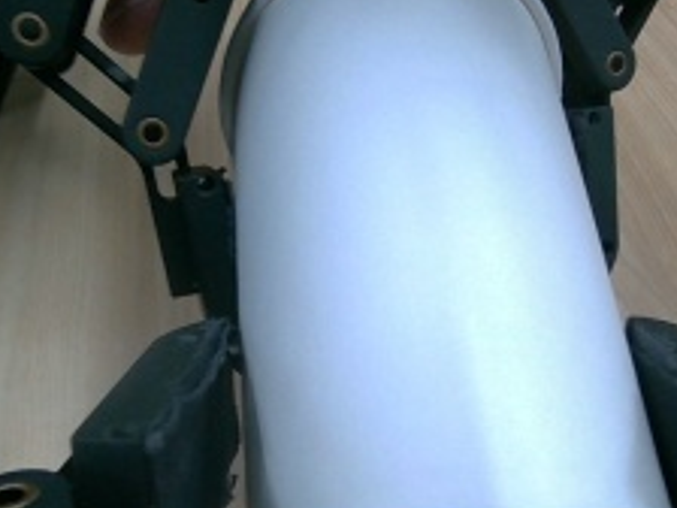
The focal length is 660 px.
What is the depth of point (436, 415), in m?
0.071
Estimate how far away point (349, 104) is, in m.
0.088
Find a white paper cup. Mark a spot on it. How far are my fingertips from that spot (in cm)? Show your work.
Where the fingertips would meet: at (425, 367), depth ≈ 11.2 cm
White paper cup: at (457, 485), depth ≈ 6.7 cm
Ahead = object depth - fingertip depth = 6.7 - 11.2 = -4.5 cm
Right of the fingertips ≈ 0.0 cm
Down from the fingertips ≈ 0.9 cm
Distance = √(ahead² + right² + down²) = √((-4.5)² + 0.0² + 0.9²) = 4.6 cm
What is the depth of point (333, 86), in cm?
9.0
